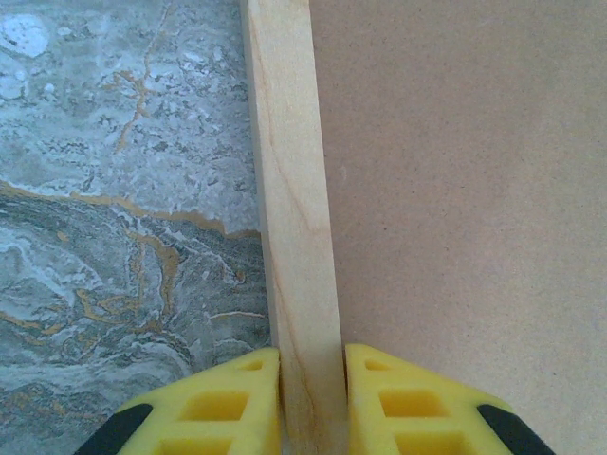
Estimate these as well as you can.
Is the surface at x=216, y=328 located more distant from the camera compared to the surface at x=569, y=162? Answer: no
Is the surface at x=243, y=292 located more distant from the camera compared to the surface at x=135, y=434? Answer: yes
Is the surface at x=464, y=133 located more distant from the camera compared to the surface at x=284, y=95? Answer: yes
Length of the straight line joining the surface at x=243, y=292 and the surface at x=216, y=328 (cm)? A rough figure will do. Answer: approximately 1 cm
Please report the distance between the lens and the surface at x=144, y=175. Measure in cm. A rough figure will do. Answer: approximately 9 cm
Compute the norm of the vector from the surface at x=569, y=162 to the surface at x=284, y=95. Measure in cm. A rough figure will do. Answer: approximately 10 cm
